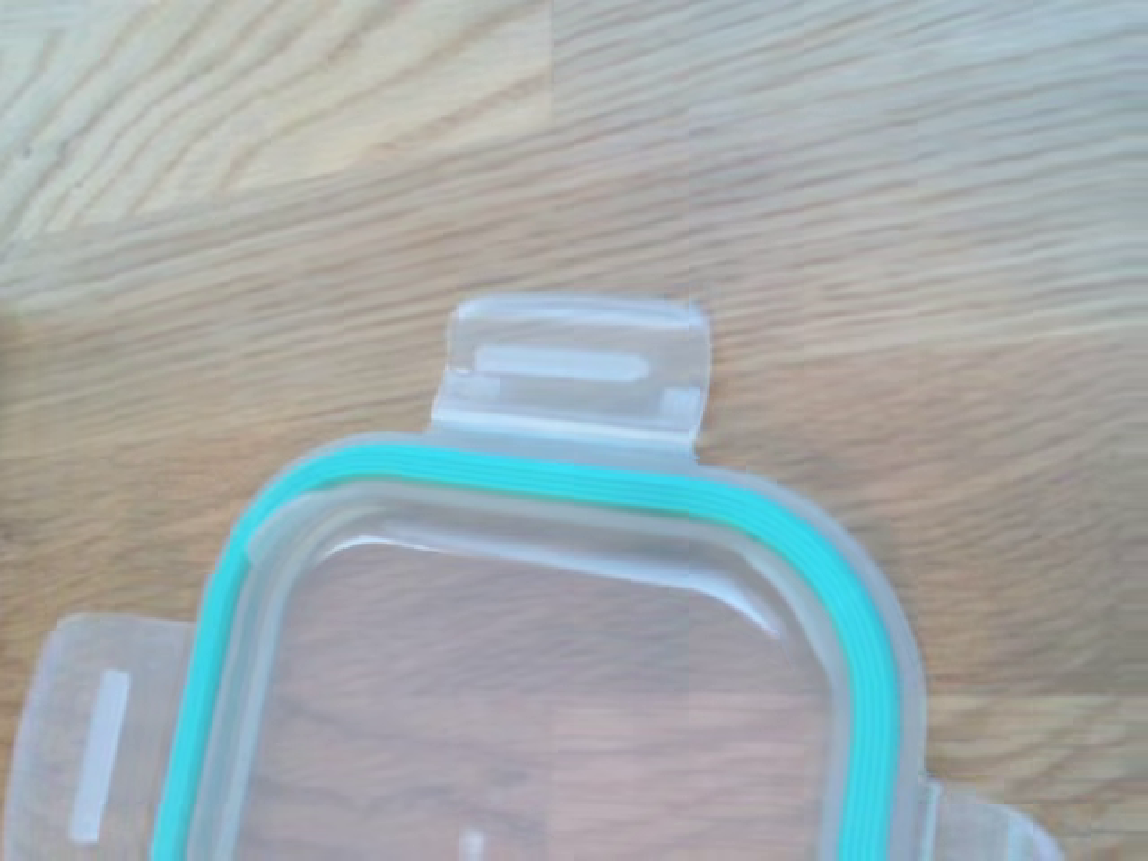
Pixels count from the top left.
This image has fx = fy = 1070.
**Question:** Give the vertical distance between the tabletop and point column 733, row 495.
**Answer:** 0.0 centimeters.

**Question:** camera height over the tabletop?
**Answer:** 16.5 centimeters.

